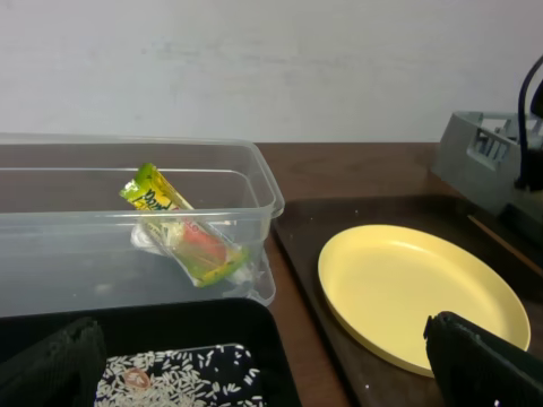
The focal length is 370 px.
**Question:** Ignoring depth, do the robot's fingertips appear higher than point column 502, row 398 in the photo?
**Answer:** Yes.

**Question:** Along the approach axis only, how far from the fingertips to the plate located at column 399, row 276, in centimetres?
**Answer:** About 22.9 centimetres.

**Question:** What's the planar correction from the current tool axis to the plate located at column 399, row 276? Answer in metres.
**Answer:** Right by 0.138 metres and down by 0.155 metres.

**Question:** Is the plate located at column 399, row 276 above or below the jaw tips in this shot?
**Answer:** Above.

